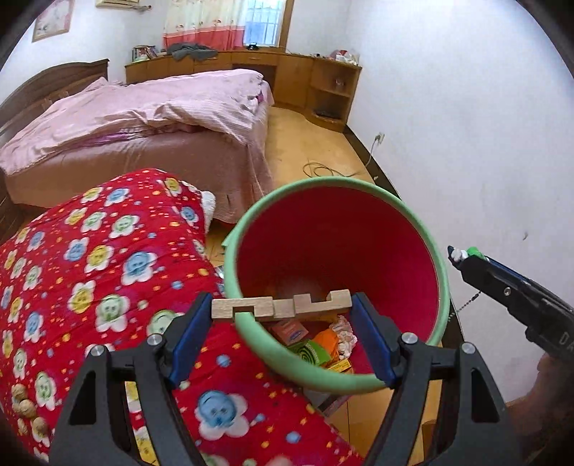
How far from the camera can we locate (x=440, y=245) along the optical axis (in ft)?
2.80

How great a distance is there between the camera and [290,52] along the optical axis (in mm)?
2330

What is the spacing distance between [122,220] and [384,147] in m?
1.61

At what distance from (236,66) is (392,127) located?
2.21m

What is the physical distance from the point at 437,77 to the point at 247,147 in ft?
3.60

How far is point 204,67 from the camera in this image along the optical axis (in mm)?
2127

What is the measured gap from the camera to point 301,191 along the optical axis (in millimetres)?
268

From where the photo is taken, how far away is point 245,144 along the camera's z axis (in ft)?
2.21

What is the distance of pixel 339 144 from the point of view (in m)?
1.94

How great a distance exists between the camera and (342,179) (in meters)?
0.27

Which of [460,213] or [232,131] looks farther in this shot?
[460,213]

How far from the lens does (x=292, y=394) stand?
127 millimetres

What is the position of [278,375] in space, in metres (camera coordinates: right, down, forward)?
(-0.004, 0.098, 0.134)

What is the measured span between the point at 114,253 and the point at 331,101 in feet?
8.70

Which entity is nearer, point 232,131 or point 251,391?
point 251,391

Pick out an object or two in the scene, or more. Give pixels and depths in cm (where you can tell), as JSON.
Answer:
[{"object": "notched wooden block", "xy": [282, 305], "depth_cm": 11.3}, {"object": "red flowered cloth", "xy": [89, 268]}]

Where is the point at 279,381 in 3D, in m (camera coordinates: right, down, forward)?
(-0.004, 0.102, 0.132)

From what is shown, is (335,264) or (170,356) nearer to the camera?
(170,356)
